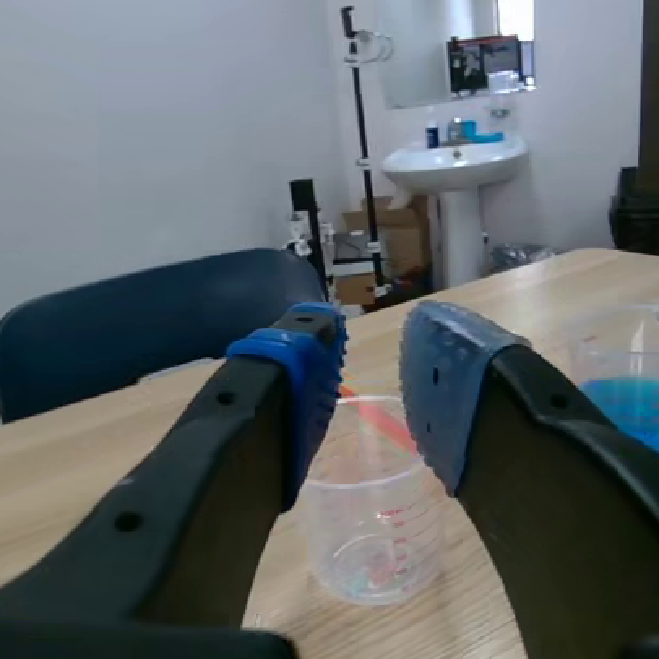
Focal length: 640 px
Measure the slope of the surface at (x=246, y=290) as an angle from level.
73 degrees

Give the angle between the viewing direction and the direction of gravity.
71 degrees

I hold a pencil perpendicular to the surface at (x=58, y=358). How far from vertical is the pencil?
71 degrees

